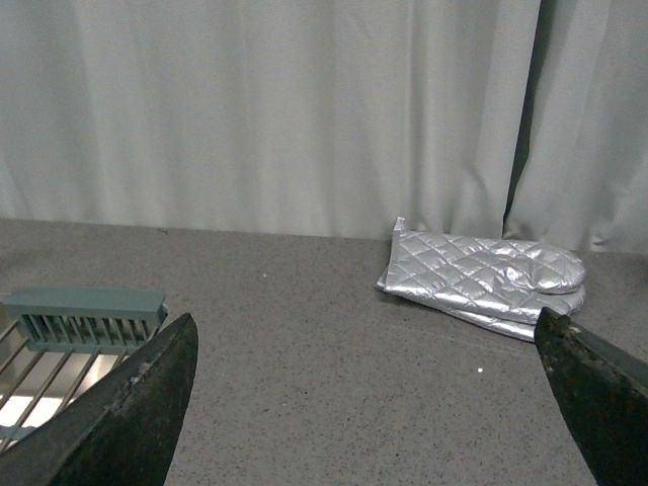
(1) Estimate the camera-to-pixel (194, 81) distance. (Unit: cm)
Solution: 54.3
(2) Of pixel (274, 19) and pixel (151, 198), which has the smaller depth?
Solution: pixel (274, 19)
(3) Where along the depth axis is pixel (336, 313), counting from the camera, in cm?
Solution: 50.6
